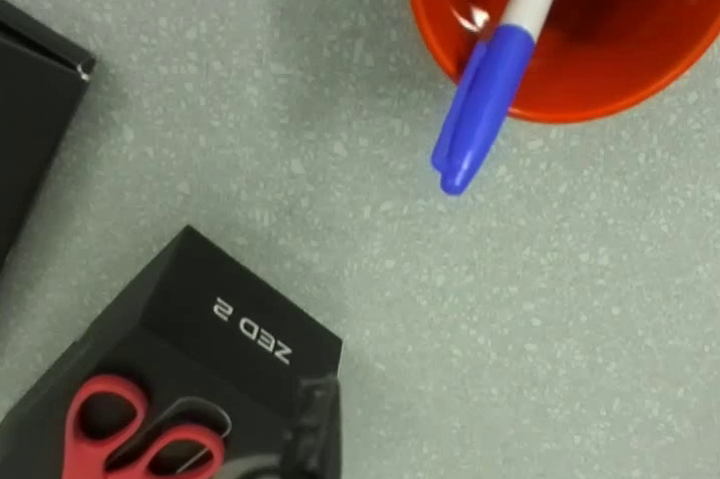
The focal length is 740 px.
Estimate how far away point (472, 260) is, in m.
0.35
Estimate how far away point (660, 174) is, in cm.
31.9
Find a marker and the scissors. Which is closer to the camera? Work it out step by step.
Marker: pixel (502, 54), depth ≈ 20.2 cm
Scissors: pixel (88, 452), depth ≈ 33.1 cm
Compare the depths: 20.2 < 33.1
Answer: marker
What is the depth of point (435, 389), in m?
0.41
